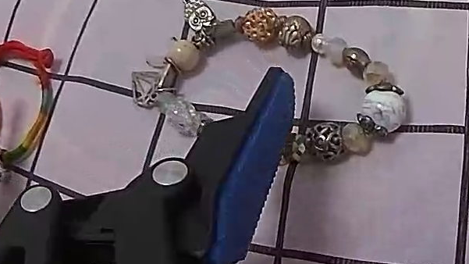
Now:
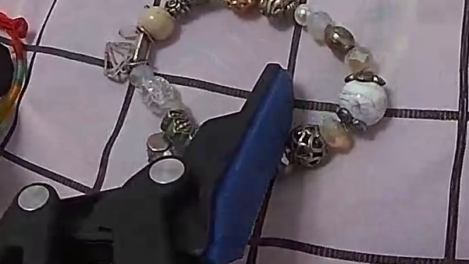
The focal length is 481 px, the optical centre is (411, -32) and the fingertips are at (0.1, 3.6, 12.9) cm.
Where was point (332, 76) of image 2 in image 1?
[351, 94]
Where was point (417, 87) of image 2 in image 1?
[429, 100]
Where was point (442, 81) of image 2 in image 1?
[451, 96]
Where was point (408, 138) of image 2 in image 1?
[419, 150]
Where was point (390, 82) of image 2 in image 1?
[407, 92]
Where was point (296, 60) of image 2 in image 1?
[314, 82]
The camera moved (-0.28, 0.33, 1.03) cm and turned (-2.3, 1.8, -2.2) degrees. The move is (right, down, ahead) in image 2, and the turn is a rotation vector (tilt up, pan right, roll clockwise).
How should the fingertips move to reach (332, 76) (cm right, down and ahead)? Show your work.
Same point in image 1: (351, 94)
Lens distortion: small
With the camera's turn undone = (351, 94) rotated by (2.3, -1.8, 2.2) degrees = (332, 71)
Parallax in y = 71 - 76 = -5 px, too small to triangulate
Depth by eye: about 11.5 cm
Right of the camera = (x - centre x) * depth / focal length = (332 - 411) * 11.5 / 481 = -1.9 cm
Down from the camera = (y - centre y) * depth / focal length = (76 - (-32)) * 11.5 / 481 = 2.6 cm
Offset = (right, down, depth) - fingertips = (-1.9, 2.6, 11.5) - (0.1, 3.6, 12.9) = (-2.0, -1.0, -1.4) cm
Between the fingers? maybe
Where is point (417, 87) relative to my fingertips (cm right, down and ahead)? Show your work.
Same point in image 1: (429, 100)
Lens distortion: small
With the camera's turn undone = (429, 100) rotated by (2.3, -1.8, 2.2) degrees = (409, 80)
Parallax in x = 409 - 417 = -8 px, too small to triangulate
Depth by eye: about 11.2 cm
Right of the camera = (x - centre x) * depth / focal length = (417 - 411) * 11.2 / 481 = 0.1 cm
Down from the camera = (y - centre y) * depth / focal length = (87 - (-32)) * 11.2 / 481 = 2.8 cm
Offset = (right, down, depth) - fingertips = (0.1, 2.8, 11.2) - (0.1, 3.6, 12.9) = (0.0, -0.8, -1.7) cm
Between the fingers? maybe
